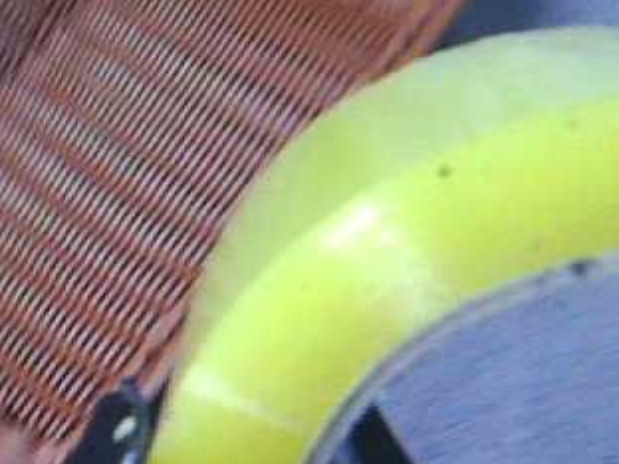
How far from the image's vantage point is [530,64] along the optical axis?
0.091 m

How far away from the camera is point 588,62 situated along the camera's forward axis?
0.088 m

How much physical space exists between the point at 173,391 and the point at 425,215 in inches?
1.10

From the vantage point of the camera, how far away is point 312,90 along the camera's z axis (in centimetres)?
45.7

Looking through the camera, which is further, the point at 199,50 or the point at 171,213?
the point at 199,50

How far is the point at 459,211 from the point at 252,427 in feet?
0.084

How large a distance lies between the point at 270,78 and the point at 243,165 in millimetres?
49

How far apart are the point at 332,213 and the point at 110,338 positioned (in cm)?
35.0

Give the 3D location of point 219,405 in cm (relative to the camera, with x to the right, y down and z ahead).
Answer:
(-0.8, 1.5, 8.5)

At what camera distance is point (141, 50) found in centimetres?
48.9

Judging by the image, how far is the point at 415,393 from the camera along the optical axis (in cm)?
40.1

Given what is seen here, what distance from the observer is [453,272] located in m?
0.081

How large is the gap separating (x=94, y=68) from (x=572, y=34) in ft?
1.372

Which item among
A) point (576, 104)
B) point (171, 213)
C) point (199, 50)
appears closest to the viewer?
point (576, 104)

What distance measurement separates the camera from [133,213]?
1.456 ft

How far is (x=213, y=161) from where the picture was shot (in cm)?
45.0

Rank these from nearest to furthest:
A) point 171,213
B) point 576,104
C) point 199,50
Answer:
1. point 576,104
2. point 171,213
3. point 199,50

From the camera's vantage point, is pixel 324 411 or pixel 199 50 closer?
pixel 324 411

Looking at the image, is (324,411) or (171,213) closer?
(324,411)

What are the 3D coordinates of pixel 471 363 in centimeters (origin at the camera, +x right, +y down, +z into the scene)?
(6.4, 5.3, 40.3)

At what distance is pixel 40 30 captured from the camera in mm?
506

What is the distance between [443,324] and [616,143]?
0.77 inches

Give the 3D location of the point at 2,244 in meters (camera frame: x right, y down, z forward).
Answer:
(-0.145, 0.006, 0.450)
